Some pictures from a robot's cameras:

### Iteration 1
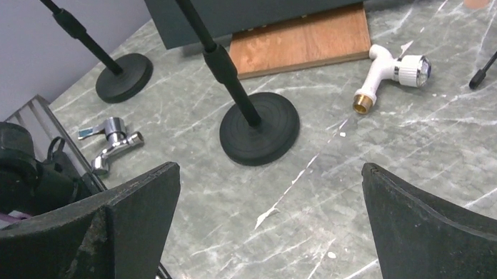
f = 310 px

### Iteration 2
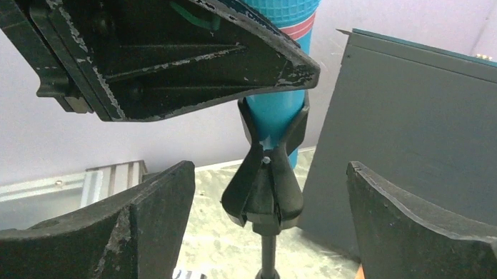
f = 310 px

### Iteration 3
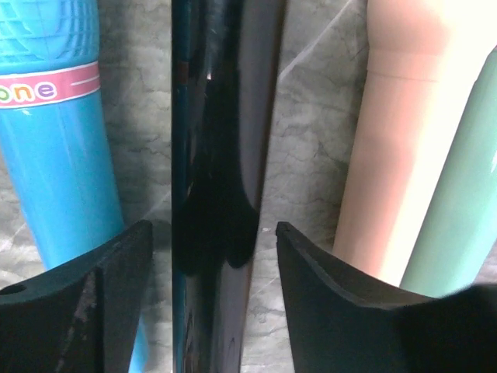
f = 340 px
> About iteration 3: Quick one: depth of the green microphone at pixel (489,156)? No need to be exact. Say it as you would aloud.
thirteen centimetres
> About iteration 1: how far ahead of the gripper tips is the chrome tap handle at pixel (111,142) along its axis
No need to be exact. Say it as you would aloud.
twenty centimetres
